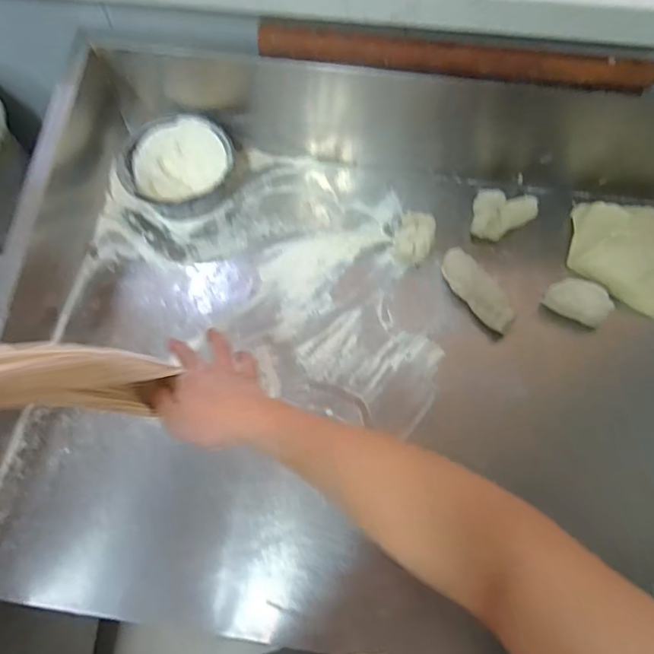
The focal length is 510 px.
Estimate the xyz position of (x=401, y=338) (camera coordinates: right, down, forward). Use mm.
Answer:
(104, 16, 713)

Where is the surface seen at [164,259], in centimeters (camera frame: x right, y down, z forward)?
(-24.1, -10.0, 76.3)

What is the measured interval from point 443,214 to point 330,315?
0.251 meters

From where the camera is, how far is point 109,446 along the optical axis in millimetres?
645

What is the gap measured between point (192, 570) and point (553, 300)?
60.2 cm

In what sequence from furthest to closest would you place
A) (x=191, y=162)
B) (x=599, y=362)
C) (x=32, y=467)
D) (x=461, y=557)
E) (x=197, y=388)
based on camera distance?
1. (x=191, y=162)
2. (x=599, y=362)
3. (x=32, y=467)
4. (x=197, y=388)
5. (x=461, y=557)

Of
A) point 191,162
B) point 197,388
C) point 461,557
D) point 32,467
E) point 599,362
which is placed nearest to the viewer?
point 461,557

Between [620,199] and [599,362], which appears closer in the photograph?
[599,362]

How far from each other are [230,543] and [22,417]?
30.7 centimetres

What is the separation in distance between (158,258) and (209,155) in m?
0.186

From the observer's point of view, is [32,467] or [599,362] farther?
[599,362]

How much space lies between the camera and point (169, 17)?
0.680m

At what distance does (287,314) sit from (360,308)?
0.102 metres

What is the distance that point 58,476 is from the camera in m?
0.634

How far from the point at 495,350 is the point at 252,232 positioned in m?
0.401

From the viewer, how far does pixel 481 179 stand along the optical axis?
844 mm

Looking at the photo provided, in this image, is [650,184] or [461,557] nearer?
[461,557]

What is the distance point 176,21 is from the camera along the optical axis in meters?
0.683

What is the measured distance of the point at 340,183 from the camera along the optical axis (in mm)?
854

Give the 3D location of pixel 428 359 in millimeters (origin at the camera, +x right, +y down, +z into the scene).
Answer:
(137, 44, 694)

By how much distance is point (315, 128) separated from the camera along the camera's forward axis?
835mm

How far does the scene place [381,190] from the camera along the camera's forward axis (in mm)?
847

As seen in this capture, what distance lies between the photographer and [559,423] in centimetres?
67.3
